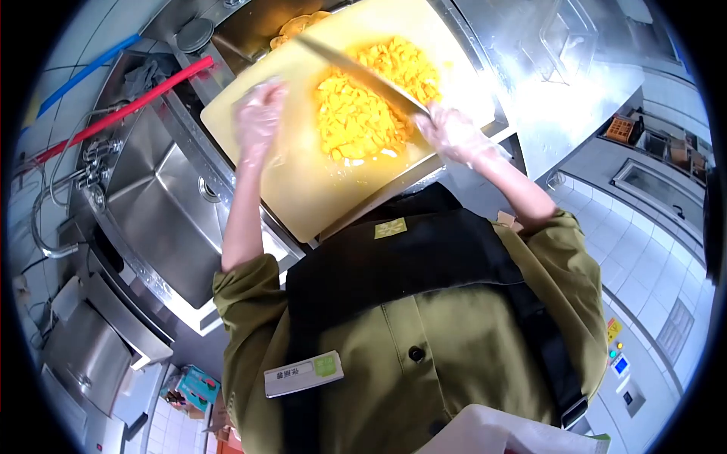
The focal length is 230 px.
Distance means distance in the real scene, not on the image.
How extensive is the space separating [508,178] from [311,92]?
1.065 ft

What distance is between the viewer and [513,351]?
141 mm

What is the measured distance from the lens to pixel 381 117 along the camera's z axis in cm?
33.9

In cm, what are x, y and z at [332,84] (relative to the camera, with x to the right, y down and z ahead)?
(-5.4, -22.7, 31.5)

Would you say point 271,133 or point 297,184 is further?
point 297,184

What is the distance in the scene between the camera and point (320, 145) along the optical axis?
1.204 ft

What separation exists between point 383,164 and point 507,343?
1.100ft

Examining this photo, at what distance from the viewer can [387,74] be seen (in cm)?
32.0

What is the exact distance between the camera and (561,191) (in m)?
1.33

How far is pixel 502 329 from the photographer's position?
156mm

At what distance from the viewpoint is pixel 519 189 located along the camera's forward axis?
280mm

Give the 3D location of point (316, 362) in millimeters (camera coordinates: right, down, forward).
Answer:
(-41, 109, 164)

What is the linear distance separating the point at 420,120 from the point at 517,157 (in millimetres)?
314

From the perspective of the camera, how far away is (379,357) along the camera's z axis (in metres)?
0.17

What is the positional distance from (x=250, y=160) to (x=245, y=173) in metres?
0.02

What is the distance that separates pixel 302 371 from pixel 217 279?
0.20 meters

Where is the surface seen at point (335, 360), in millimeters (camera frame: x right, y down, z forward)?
(-25, 105, 163)

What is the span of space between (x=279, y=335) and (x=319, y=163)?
279 mm

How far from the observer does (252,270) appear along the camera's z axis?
0.28 m
